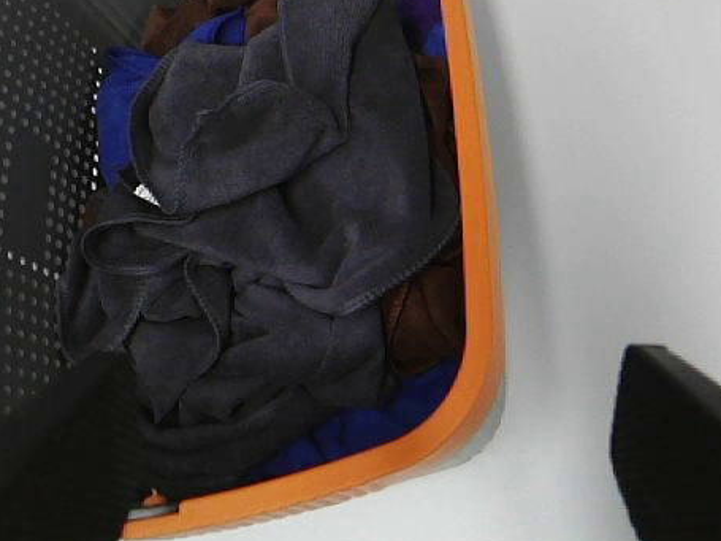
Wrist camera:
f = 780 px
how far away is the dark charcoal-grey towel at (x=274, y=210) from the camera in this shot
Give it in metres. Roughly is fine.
Around 0.41 metres.
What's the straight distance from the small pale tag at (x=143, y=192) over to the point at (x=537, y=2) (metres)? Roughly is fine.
Around 0.29 metres.
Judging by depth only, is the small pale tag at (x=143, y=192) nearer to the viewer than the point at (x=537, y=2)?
Yes.
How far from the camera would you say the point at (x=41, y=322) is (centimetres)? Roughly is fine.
Around 44 centimetres.
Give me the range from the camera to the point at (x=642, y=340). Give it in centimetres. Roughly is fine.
Around 43 centimetres.
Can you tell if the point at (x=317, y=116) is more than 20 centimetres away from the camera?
Yes.
